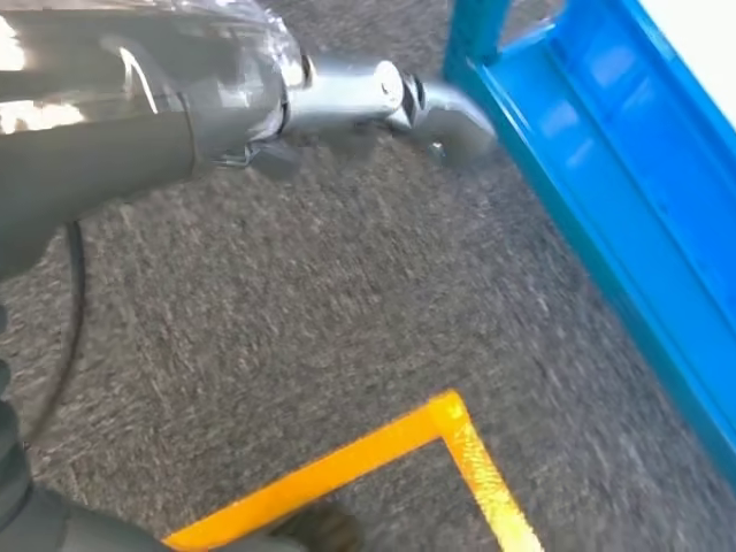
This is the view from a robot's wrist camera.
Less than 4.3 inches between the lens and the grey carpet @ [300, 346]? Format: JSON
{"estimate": false}

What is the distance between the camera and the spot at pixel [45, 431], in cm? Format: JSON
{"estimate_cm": 21.3}

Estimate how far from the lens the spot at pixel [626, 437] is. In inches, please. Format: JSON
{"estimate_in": 8.9}

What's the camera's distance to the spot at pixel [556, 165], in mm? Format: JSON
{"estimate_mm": 154}

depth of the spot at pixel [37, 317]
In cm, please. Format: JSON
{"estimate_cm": 21.9}

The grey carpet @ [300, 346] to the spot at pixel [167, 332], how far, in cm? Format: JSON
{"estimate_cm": 6.2}

